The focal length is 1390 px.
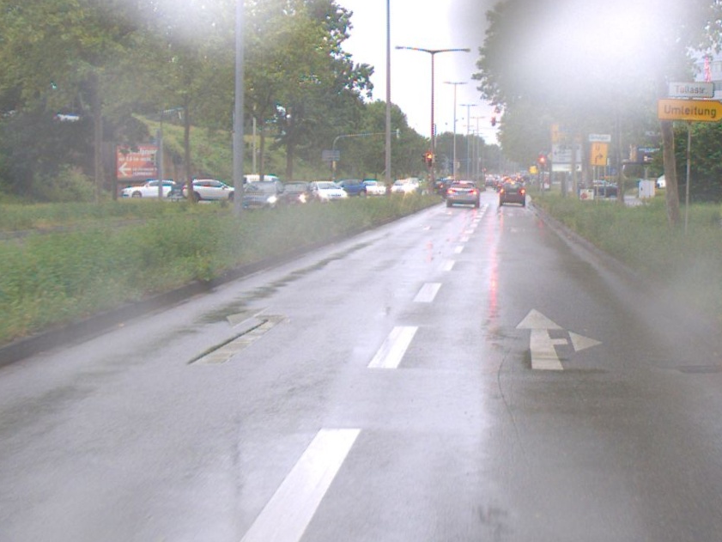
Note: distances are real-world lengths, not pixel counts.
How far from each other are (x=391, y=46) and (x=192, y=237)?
135 ft

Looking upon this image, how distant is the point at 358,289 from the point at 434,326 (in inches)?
165

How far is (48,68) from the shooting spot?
45912 millimetres

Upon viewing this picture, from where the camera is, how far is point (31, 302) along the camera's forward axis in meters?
12.6

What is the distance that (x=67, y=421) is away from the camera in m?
8.94

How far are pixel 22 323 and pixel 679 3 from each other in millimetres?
21768

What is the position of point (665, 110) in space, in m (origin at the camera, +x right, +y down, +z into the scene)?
(4.92, -2.48, 22.04)

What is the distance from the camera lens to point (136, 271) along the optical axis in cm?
1593

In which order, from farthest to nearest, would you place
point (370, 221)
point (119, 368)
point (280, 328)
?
point (370, 221) → point (280, 328) → point (119, 368)

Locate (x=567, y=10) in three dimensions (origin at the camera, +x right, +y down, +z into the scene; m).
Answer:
(5.54, -6.67, 36.72)

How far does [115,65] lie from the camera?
45.0 metres

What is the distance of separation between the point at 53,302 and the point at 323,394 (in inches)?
167

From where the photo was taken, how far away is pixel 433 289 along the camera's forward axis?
19001 mm

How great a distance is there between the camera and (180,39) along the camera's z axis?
46604 mm

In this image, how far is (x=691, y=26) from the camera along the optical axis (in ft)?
94.5

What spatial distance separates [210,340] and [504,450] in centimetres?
579

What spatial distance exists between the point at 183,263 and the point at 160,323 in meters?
4.85

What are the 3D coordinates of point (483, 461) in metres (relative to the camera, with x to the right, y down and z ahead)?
(0.68, 1.00, 7.73)

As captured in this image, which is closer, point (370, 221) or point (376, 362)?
point (376, 362)

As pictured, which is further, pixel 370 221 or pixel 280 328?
pixel 370 221

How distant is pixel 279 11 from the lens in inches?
3157

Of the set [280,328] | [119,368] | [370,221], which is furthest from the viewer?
[370,221]
